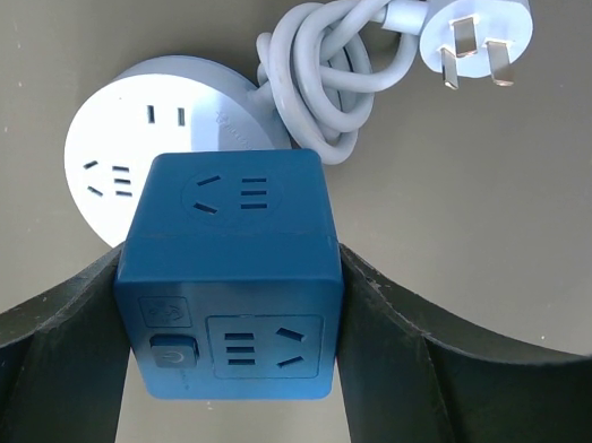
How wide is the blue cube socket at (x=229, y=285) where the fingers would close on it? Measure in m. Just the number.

0.054

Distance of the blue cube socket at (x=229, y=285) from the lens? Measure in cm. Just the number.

10.7

